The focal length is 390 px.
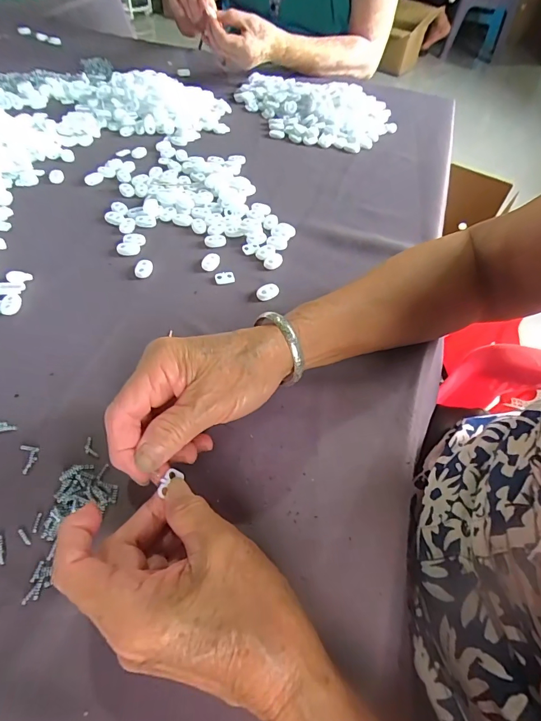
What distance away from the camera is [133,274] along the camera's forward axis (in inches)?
15.09

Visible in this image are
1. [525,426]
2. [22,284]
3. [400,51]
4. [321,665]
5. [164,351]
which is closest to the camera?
[321,665]

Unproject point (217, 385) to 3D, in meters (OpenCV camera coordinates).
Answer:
(-0.032, 0.015, 0.233)

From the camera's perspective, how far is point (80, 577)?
7.08 inches

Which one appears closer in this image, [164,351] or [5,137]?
[164,351]

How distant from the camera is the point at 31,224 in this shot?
0.422 meters

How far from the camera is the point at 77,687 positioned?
0.664 ft

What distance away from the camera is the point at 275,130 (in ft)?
1.901

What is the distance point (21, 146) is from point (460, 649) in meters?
0.664

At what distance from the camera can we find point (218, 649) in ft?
0.540

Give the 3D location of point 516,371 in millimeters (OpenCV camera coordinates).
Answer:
(249, 11, 398)

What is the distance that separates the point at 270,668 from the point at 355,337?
8.14 inches

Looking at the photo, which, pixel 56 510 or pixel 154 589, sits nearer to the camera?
pixel 154 589

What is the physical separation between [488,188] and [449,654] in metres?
1.109

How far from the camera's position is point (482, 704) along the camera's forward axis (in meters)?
0.237

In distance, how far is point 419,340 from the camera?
0.336m

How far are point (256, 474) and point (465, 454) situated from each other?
177 millimetres

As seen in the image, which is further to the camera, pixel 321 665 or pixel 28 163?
pixel 28 163

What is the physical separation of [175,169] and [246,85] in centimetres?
28.1

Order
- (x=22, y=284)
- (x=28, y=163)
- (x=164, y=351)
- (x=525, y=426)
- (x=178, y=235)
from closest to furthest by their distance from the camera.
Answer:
1. (x=164, y=351)
2. (x=525, y=426)
3. (x=22, y=284)
4. (x=178, y=235)
5. (x=28, y=163)

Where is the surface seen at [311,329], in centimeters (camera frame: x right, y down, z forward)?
(2.8, -2.2, 27.4)

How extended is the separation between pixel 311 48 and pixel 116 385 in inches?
27.40

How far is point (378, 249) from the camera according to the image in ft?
1.420
